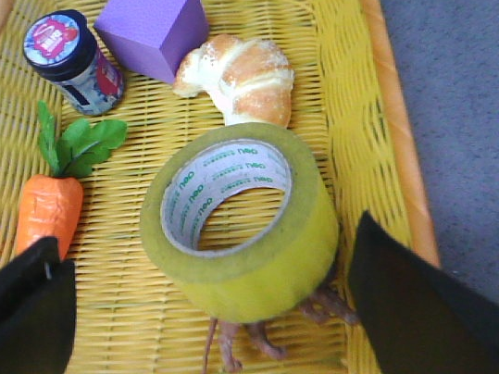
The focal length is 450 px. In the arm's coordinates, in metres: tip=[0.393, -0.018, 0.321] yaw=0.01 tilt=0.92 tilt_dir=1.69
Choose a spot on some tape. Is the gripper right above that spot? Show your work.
Tape: at (251, 281)
Where the gripper would land: (259, 359)
Gap right in the image ≈ 0.003 m
Gap up in the image ≈ 0.026 m
Image right, in the arm's axes = (cos(yaw), sin(yaw)) = (cos(0.01), sin(0.01)) = (1.000, 0.010)
Image up, in the arm's axes = (-sin(yaw), cos(yaw)) = (-0.010, 1.000)
Move = gap right × image right + gap up × image up = 0.003 × (1.000, 0.010) + 0.026 × (-0.010, 1.000) = (0.003, 0.026) m
New position = tip + move = (0.393, -0.018) + (0.003, 0.026) = (0.396, 0.008) m
Distance to move = √(0.003² + 0.026²) = 0.026 m
Lined up (within 0.02 m)? 0.026 ≥ 0.02, so no
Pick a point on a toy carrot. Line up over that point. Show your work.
Toy carrot: at (51, 198)
Where the gripper would land: (259, 359)
Gap right in the image ≈ -0.129 m
Gap up in the image ≈ 0.097 m
Image right, in the arm's axes = (cos(yaw), sin(yaw)) = (cos(0.01), sin(0.01)) = (1.000, 0.010)
Image up, in the arm's axes = (-sin(yaw), cos(yaw)) = (-0.010, 1.000)
Move = gap right × image right + gap up × image up = -0.129 × (1.000, 0.010) + 0.097 × (-0.010, 1.000) = (-0.130, 0.096) m
New position = tip + move = (0.393, -0.018) + (-0.130, 0.096) = (0.263, 0.078) m
Distance to move = √((-0.130)² + 0.096²) = 0.162 m
Lined up before moving (within 0.02 m)? 0.162 ≥ 0.02, so no
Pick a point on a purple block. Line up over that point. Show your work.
Purple block: at (152, 21)
Where the gripper would land: (259, 359)
Gap right in the image ≈ -0.055 m
Gap up in the image ≈ 0.216 m
Image right, in the arm's axes = (cos(yaw), sin(yaw)) = (cos(0.01), sin(0.01)) = (1.000, 0.010)
Image up, in the arm's axes = (-sin(yaw), cos(yaw)) = (-0.010, 1.000)
Move = gap right × image right + gap up × image up = -0.055 × (1.000, 0.010) + 0.216 × (-0.010, 1.000) = (-0.057, 0.215) m
New position = tip + move = (0.393, -0.018) + (-0.057, 0.215) = (0.336, 0.197) m
Distance to move = √((-0.057)² + 0.215²) = 0.222 m
Lined up before moving (within 0.02 m)? 0.222 ≥ 0.02, so no
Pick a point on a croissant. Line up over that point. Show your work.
Croissant: at (244, 75)
Where the gripper would land: (259, 359)
Gap right in the image ≈ 0.009 m (measured parallel to the ground, though from here the point appears left of the landing spot)
Gap up in the image ≈ 0.175 m
Image right, in the arm's axes = (cos(yaw), sin(yaw)) = (cos(0.01), sin(0.01)) = (1.000, 0.010)
Image up, in the arm's axes = (-sin(yaw), cos(yaw)) = (-0.010, 1.000)
Move = gap right × image right + gap up × image up = 0.009 × (1.000, 0.010) + 0.175 × (-0.010, 1.000) = (0.007, 0.175) m
New position = tip + move = (0.393, -0.018) + (0.007, 0.175) = (0.400, 0.157) m
Distance to move = √(0.007² + 0.175²) = 0.175 m
Lined up before moving (within 0.02 m)? 0.175 ≥ 0.02, so no
